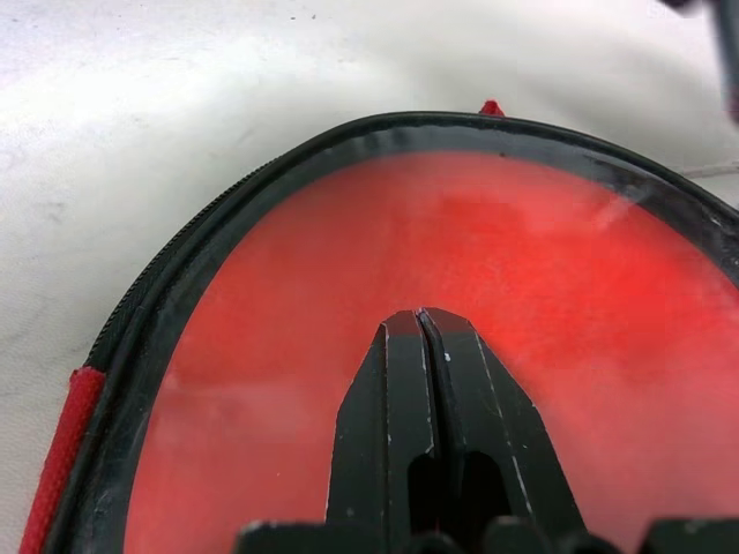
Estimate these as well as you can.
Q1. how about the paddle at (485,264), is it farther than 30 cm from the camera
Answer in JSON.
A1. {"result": false}

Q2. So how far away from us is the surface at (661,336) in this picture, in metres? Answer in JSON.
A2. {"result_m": 0.118}

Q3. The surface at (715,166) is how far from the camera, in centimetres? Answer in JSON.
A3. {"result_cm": 18.2}

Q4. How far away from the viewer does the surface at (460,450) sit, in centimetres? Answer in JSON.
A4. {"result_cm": 6.1}

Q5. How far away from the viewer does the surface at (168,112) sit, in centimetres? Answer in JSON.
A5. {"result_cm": 16.4}

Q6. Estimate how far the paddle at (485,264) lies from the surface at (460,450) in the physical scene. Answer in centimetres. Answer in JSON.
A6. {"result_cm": 7.0}

